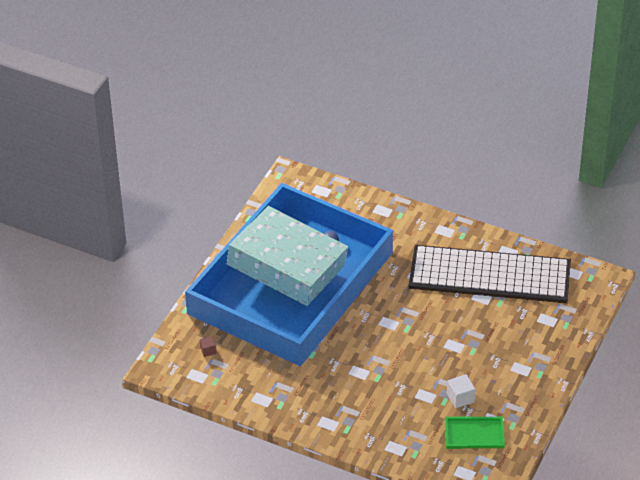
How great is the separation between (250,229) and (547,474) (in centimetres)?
115.6

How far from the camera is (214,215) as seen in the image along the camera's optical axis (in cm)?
608.3

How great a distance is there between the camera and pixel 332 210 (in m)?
4.904

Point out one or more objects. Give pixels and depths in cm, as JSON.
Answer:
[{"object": "box", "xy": [287, 255], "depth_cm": 473.7}, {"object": "tray", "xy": [474, 433], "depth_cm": 452.7}]

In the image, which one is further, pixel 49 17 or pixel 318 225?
pixel 49 17

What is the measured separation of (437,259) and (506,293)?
184mm

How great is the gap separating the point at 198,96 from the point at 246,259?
1.773 m

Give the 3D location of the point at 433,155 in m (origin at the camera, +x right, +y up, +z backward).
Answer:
(0.332, 0.247, -6.244)

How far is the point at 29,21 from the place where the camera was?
6.683m

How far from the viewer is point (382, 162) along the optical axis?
6226 mm

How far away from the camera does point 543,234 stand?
601.6 cm

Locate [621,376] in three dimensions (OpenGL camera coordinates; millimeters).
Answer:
(798, -361, -5651)

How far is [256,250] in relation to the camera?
15.539 ft

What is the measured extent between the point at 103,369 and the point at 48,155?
0.599 metres

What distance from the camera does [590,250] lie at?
5.971 metres

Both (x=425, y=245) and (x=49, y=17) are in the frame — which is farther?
(x=49, y=17)

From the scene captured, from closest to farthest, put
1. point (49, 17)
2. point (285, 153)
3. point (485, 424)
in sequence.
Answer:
point (485, 424) → point (285, 153) → point (49, 17)

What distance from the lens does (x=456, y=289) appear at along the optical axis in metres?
4.801
